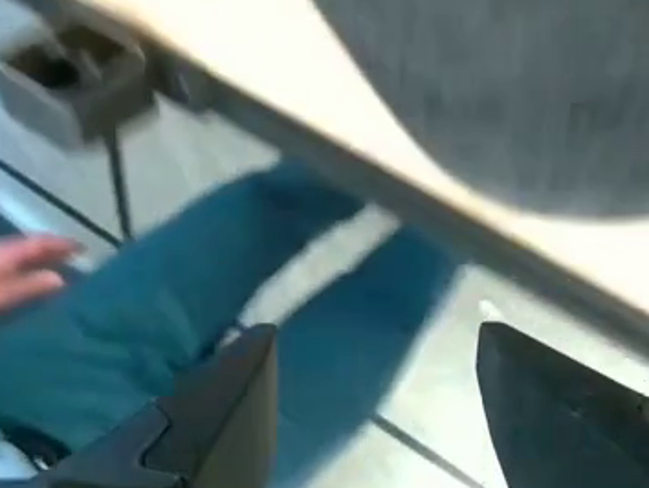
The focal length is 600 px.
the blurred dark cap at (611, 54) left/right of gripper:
Right
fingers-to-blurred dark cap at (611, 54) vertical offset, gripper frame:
Up: 2.0 inches
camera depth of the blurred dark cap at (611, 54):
5.5 inches
